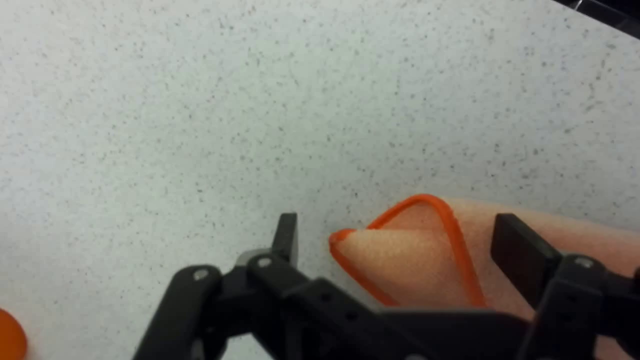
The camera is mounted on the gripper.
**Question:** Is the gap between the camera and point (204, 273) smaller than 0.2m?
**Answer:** yes

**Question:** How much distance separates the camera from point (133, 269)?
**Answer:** Approximately 0.246m.

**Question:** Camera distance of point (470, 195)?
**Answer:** I'd say 0.184m.

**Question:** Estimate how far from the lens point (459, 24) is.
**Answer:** Looks like 0.167m.

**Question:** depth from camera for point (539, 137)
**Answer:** Roughly 0.170m from the viewpoint.

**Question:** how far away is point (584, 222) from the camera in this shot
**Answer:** About 0.165m.

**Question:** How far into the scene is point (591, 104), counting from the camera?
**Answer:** It's 0.162m away.

